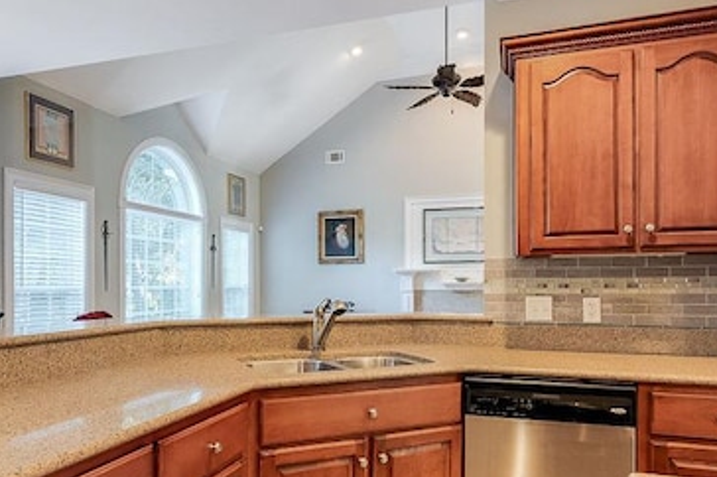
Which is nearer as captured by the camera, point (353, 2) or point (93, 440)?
point (93, 440)

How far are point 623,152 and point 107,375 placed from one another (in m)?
2.18

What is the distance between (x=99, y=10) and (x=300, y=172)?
16.2 ft

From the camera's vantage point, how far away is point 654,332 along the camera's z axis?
2683mm

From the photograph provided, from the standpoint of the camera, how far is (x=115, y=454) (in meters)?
1.18

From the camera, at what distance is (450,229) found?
7564 mm

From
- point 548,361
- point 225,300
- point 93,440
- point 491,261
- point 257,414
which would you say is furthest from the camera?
point 225,300

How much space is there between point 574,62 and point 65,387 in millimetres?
2319

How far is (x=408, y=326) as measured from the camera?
295cm

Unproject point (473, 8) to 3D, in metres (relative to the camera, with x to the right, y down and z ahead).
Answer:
(1.15, -2.29, 6.24)

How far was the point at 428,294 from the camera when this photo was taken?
24.7 ft

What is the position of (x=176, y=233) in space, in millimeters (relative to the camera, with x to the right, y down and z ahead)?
(-2062, -40, 6521)

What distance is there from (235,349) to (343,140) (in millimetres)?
5820

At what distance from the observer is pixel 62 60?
4007 millimetres

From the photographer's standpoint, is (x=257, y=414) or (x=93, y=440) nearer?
(x=93, y=440)

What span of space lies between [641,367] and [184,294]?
211 inches

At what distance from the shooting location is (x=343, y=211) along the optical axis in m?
8.00

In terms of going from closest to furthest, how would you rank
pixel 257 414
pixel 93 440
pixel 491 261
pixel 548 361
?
pixel 93 440 < pixel 257 414 < pixel 548 361 < pixel 491 261

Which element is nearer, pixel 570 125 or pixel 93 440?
pixel 93 440

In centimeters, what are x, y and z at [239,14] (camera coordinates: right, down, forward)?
(-69, -127, 345)

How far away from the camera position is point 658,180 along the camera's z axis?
2473mm

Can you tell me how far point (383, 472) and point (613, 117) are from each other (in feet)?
5.63

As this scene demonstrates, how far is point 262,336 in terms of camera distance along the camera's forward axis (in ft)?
8.84
